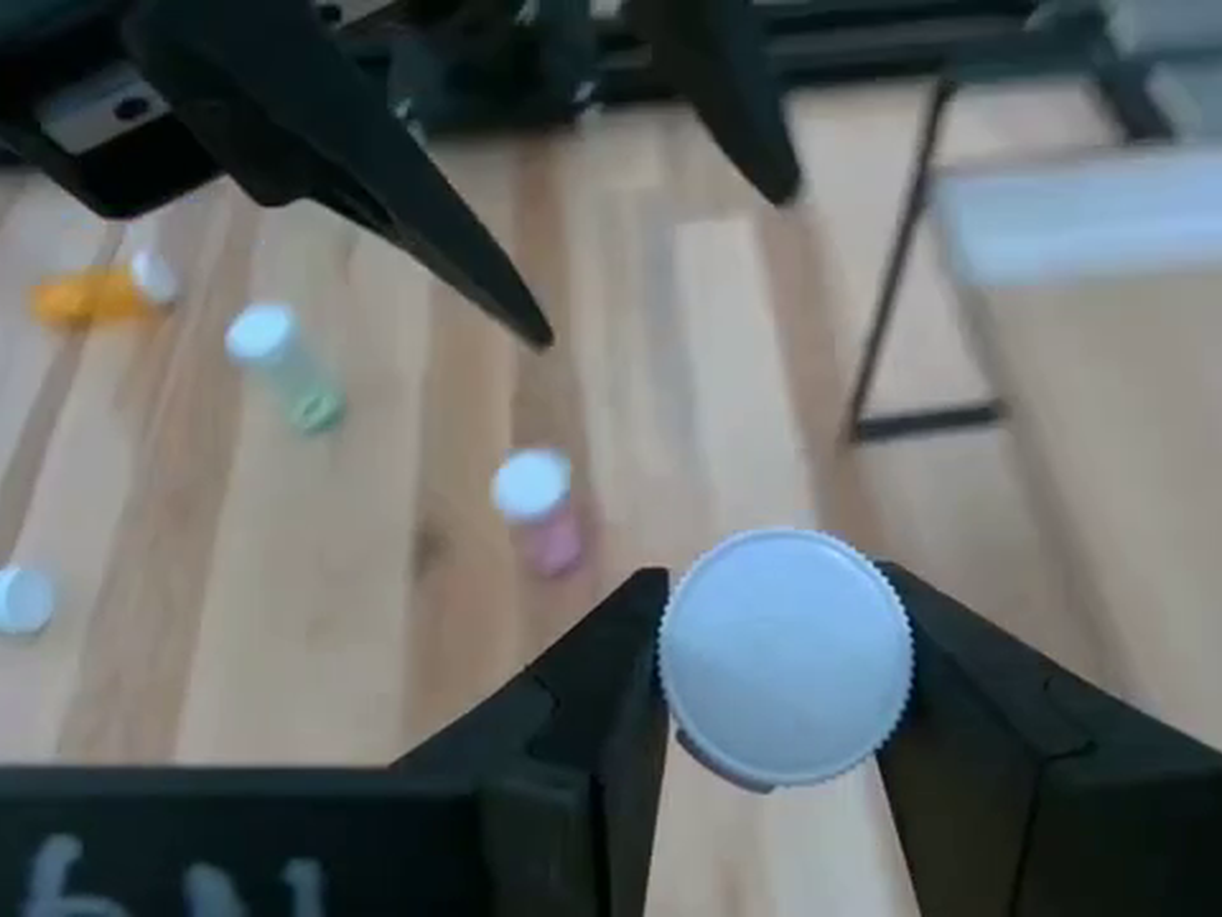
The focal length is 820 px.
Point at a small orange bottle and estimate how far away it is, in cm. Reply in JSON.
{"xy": [126, 291], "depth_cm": 41.8}
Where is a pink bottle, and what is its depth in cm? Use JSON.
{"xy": [533, 475], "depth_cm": 29.9}
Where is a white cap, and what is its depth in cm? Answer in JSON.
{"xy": [787, 658], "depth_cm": 8.3}
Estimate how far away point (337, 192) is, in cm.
17.5
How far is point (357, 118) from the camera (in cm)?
14.6
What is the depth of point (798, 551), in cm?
8.7
